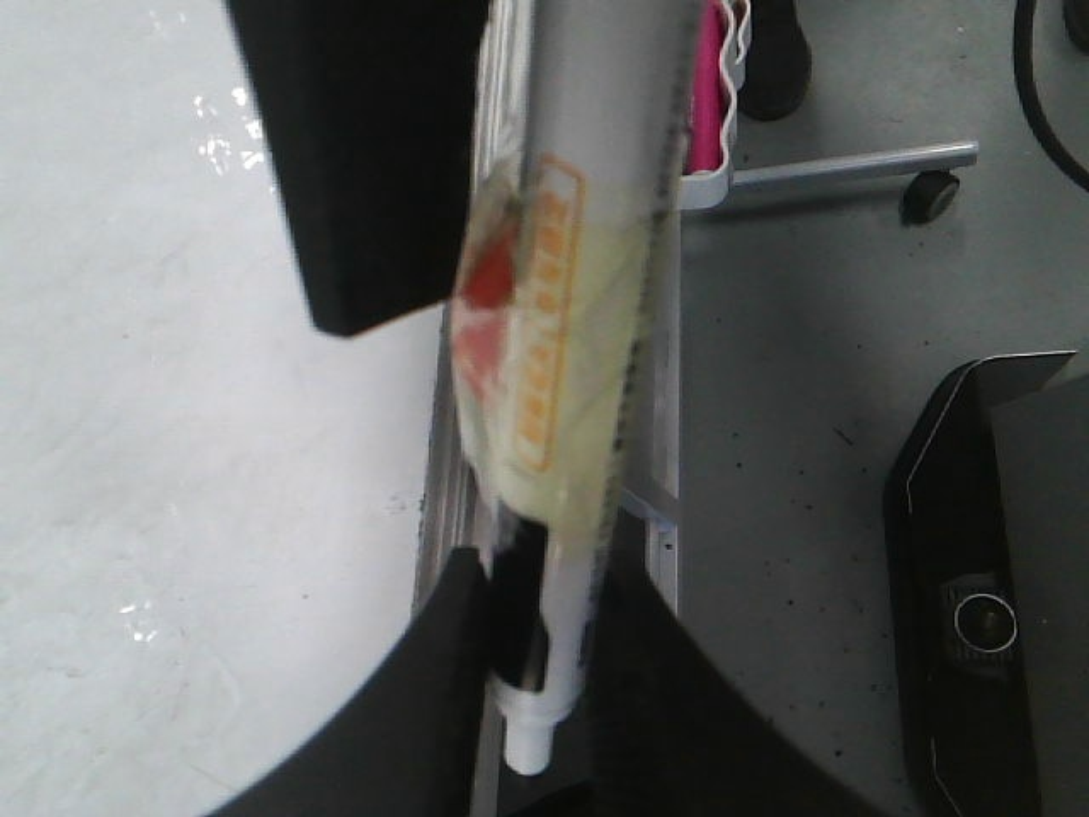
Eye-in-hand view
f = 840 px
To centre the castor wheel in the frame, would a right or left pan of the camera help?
Right.
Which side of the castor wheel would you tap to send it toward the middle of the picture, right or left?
Right.
